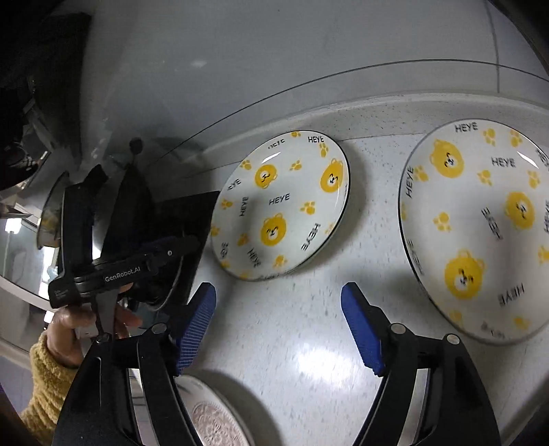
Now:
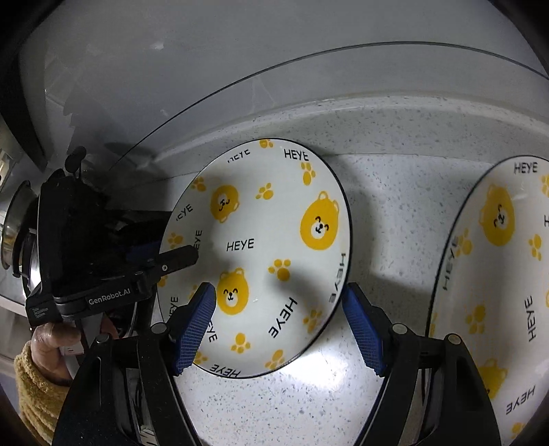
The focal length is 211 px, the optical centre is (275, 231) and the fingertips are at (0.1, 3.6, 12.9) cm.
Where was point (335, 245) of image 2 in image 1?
[342, 186]
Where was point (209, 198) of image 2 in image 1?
[253, 173]
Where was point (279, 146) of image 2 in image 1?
[305, 135]
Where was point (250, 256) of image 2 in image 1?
[286, 204]
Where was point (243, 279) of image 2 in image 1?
[282, 219]
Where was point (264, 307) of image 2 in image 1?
[297, 234]
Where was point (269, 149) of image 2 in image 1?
[298, 138]
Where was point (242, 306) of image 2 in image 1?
[281, 237]
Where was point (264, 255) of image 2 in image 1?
[296, 202]
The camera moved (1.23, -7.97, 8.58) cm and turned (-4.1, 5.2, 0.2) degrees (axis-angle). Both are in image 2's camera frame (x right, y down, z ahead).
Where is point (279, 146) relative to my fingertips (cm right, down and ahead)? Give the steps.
Same point in image 1: (305, 135)
Lens distortion: too large to triangulate
Estimated depth ≈ 17.5 cm
Right of the camera ≈ 0.4 cm
Down from the camera ≈ -7.4 cm
Offset = (right, down, depth) - fingertips = (0.4, -7.4, 17.5) - (0.1, 3.6, 12.9) = (0.3, -11.0, 4.6) cm
Between the fingers? no
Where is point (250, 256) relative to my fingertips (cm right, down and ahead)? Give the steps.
Same point in image 1: (286, 204)
Lens distortion: small
Corrected for the turn = (286, 204) rotated by (4.1, -5.2, -0.2) degrees = (267, 188)
Disparity in y = 188 - 256 = -68 px
Pixels from centre = 188 - 231 = -43 px
Depth = (focal length * move down - pixels from centre * move ahead) / disparity = (211 * (-7.97) - (-43) * 8.58) / (-68) = (-1681.67 - (-368.94)) / (-68) = -1312.73 / (-68) = 19.3 cm
Right of the camera = (x - centre x) * depth / focal length = (250 - 275) * 19.3 / 211 = -2.3 cm
Down from the camera = (y - centre y) * depth / focal length = (256 - 231) * 19.3 / 211 = 2.3 cm
Offset = (right, down, depth) - fingertips = (-2.3, 2.3, 19.3) - (0.1, 3.6, 12.9) = (-2.4, -1.3, 6.4) cm
Between the fingers? no
